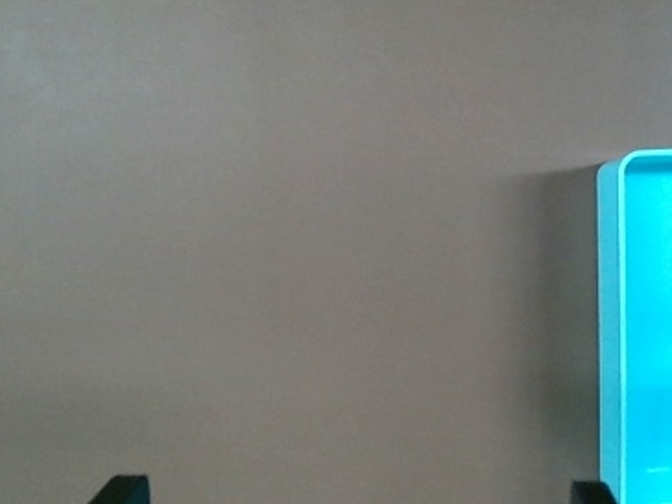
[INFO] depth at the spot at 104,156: 0.61 meters.
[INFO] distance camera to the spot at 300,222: 0.60 meters.
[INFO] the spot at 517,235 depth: 0.58 meters.
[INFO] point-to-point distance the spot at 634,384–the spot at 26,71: 0.57 meters.
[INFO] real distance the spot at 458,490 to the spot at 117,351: 0.32 meters.
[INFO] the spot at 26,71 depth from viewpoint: 0.61 meters.
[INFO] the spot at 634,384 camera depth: 0.59 meters.
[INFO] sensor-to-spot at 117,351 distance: 0.64 meters.
